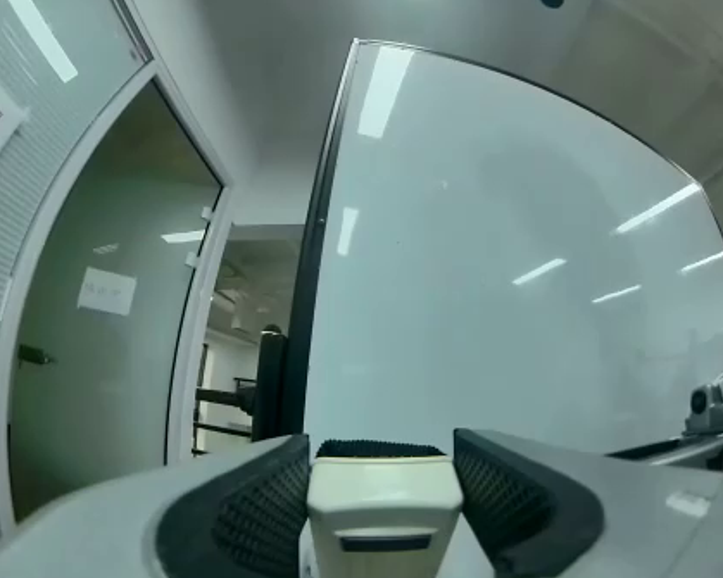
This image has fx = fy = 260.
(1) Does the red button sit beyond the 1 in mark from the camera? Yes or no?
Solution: This photo doesn't show any red button.
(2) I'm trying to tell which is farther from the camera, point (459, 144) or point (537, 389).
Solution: Point (459, 144)
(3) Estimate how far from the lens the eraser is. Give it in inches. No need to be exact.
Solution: About 2 in
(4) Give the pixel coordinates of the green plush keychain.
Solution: I'd need a view that shows the green plush keychain, and this one doesn't.
